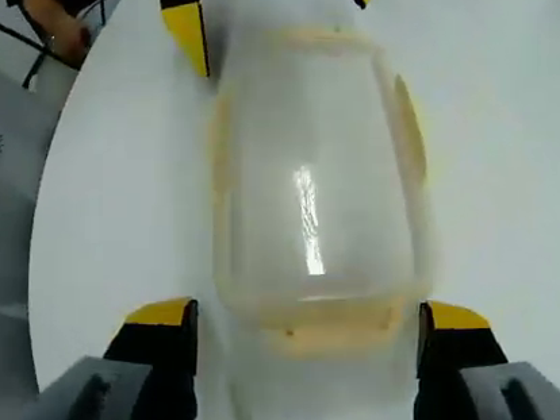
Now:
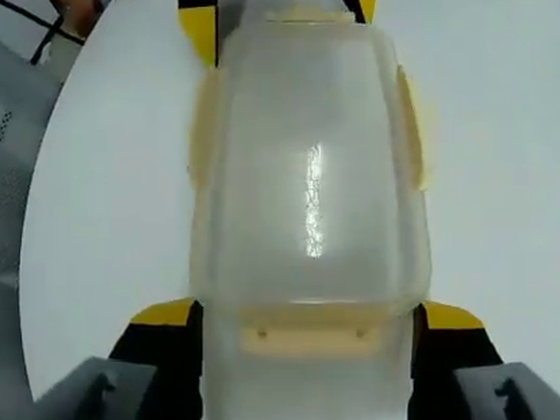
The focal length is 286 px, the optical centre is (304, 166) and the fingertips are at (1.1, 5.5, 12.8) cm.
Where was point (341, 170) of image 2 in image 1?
[346, 176]
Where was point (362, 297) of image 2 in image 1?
[376, 293]
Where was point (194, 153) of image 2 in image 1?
[211, 169]
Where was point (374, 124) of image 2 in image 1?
[374, 131]
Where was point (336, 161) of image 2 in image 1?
[340, 167]
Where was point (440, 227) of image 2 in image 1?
[444, 224]
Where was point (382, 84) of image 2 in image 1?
[380, 93]
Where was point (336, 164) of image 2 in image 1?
[341, 170]
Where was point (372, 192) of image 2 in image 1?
[378, 194]
